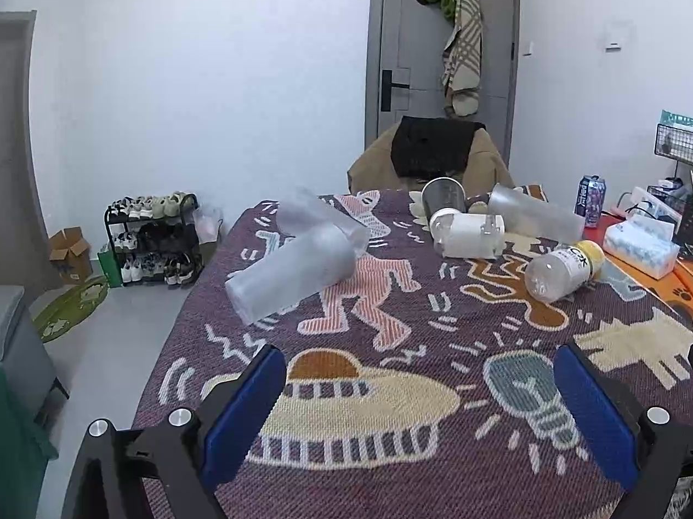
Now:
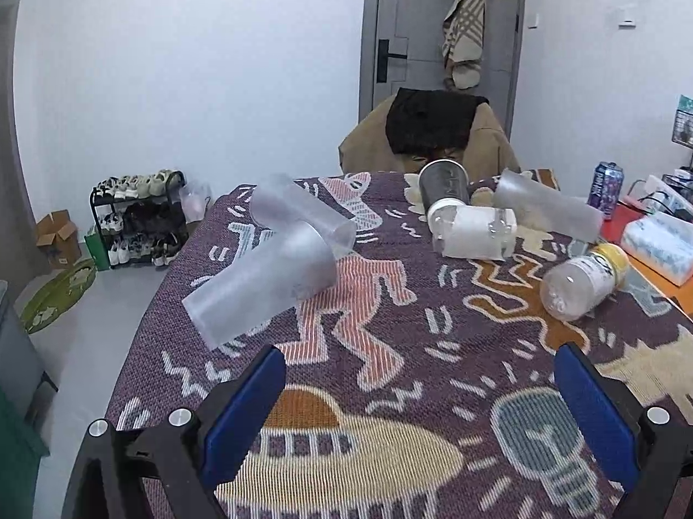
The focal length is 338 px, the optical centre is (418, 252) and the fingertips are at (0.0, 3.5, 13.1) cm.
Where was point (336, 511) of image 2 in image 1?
[355, 438]
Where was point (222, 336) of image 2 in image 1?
[259, 312]
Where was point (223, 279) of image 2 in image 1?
[259, 267]
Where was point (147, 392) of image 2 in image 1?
[193, 354]
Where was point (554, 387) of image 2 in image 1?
[537, 352]
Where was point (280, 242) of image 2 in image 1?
[307, 240]
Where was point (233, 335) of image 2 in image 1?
[267, 313]
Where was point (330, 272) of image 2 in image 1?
[351, 265]
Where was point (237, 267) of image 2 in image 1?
[270, 259]
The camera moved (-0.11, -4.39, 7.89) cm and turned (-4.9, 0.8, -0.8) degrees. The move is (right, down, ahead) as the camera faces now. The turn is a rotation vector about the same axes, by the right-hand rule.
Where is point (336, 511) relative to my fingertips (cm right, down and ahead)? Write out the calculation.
Same point in image 1: (355, 438)
Lens distortion: too large to triangulate
Depth ≈ 17.1 cm
Right of the camera ≈ -5.4 cm
Down from the camera ≈ 17.3 cm
Offset = (right, down, depth) - fingertips = (-5.4, 17.3, 17.1) - (0.0, 3.5, 13.1) = (-5.4, 13.8, 4.0) cm
Between the fingers? no
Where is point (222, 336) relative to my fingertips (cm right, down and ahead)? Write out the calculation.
Same point in image 1: (259, 312)
Lens distortion: too large to triangulate
Depth ≈ 27.9 cm
Right of the camera ≈ -18.9 cm
Down from the camera ≈ 8.1 cm
Offset = (right, down, depth) - fingertips = (-18.9, 8.1, 27.9) - (0.0, 3.5, 13.1) = (-18.9, 4.6, 14.8) cm
Between the fingers? no
